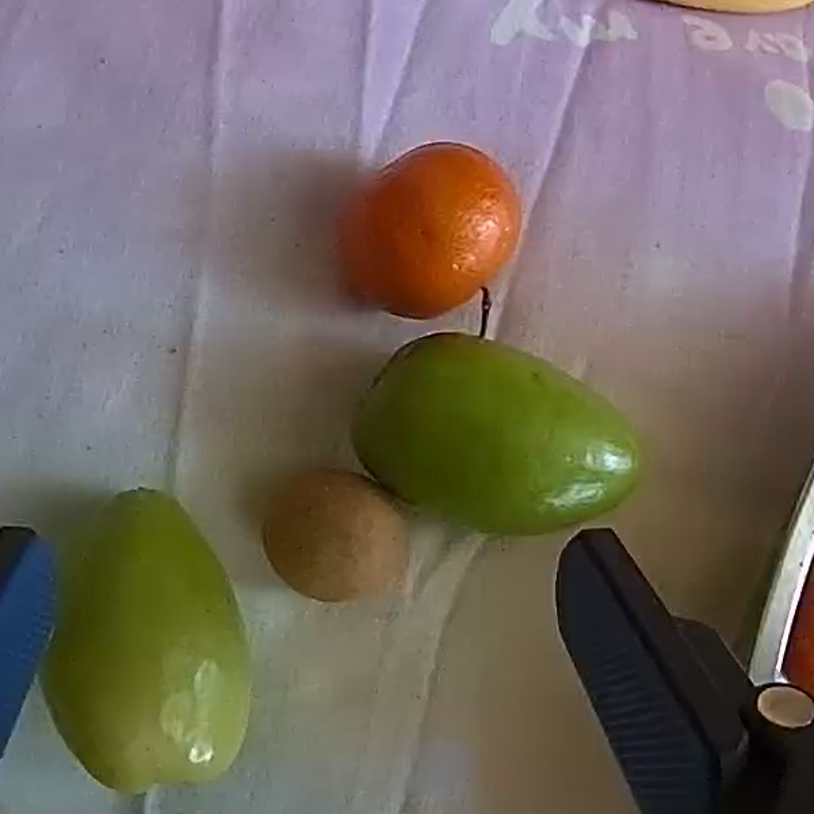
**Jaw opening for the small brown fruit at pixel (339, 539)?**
Something like 2.6 cm.

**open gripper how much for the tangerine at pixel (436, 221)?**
It's about 3.8 cm across.

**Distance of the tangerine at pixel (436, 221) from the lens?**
I'd say 15.1 cm.

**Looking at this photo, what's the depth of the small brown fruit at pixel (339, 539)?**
I'd say 14.4 cm.

